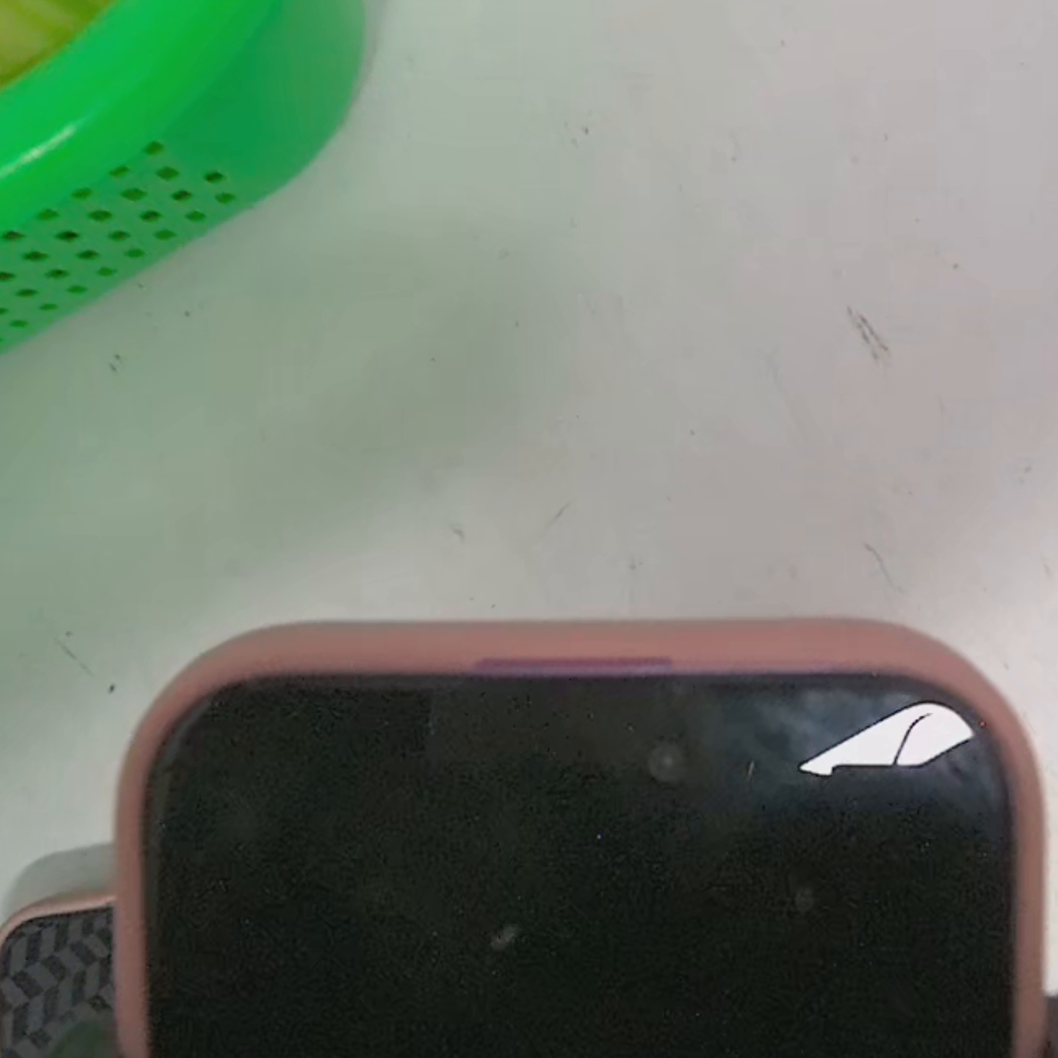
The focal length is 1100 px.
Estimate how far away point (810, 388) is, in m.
0.207
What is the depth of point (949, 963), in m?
0.081
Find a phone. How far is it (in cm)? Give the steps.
Location: (582, 957)
Opposite edges: (116, 991), (1042, 991)
Span in the image = 1042 - 116 = 926 px
Real span: about 6.9 cm
Distance from the camera = focal length * real span / span in the image = 1100 * 6.9 / 926 = 8.2 cm
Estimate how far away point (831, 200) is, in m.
0.211
